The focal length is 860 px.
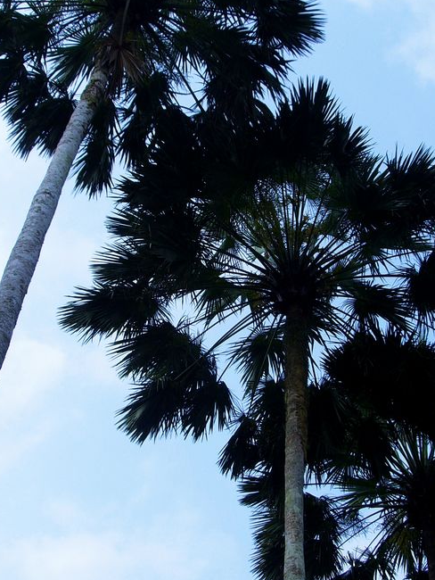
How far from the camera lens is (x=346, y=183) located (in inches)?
437

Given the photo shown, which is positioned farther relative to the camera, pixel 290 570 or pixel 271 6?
pixel 271 6

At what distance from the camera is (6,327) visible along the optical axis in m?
7.52

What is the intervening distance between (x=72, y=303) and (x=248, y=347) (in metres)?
2.50

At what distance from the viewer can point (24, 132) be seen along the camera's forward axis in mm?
13125

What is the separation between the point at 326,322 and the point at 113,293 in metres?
2.95

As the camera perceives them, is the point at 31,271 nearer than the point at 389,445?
Yes

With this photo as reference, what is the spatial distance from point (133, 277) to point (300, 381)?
9.14 ft

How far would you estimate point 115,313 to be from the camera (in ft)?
38.7

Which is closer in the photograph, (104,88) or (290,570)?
(290,570)

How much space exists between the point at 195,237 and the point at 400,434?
160 inches

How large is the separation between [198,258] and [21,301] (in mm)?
3875

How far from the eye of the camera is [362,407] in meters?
11.8

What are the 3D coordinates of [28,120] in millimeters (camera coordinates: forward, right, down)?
(13046, -2863, -2554)

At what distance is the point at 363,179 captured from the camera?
37.1 feet

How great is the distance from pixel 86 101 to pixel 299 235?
326cm

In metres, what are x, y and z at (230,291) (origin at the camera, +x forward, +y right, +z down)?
(11.55, 0.17, 0.02)

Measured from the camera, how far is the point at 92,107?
36.4ft

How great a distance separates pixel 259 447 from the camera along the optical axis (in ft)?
39.2

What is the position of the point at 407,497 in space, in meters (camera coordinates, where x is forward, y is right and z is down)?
(12.33, 2.74, 2.98)

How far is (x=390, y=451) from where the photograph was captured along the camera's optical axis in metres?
12.0
